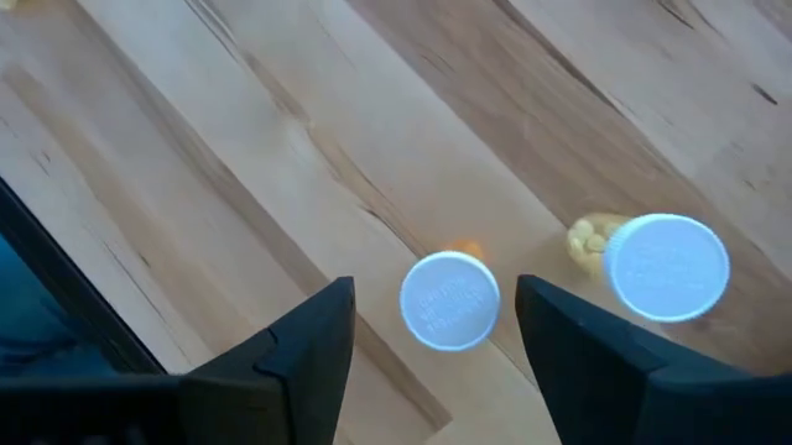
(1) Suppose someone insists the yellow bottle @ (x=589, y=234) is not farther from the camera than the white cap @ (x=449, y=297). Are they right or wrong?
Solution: wrong
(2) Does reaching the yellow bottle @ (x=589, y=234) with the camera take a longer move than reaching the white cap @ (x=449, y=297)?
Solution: yes
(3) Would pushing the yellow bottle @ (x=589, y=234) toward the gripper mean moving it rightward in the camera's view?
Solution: no
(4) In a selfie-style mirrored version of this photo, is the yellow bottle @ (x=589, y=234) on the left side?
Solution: yes
